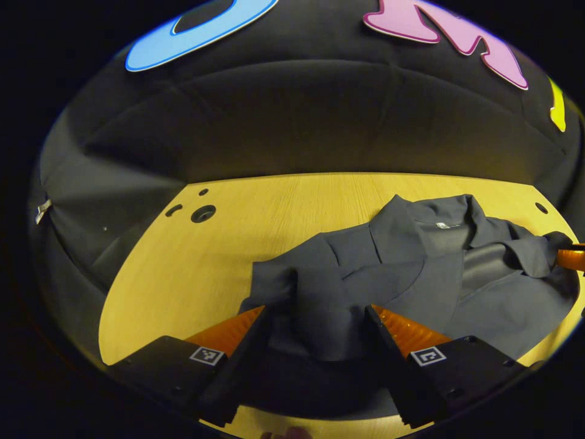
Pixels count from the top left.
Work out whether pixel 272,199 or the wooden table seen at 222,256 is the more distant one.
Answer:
pixel 272,199
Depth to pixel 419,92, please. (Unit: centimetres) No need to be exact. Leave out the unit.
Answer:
19
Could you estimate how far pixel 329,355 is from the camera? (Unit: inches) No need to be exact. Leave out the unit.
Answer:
5
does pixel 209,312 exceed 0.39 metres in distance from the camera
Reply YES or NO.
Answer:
NO
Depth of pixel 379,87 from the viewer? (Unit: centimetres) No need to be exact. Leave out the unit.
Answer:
20
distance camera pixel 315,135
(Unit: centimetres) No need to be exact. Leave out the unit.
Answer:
30
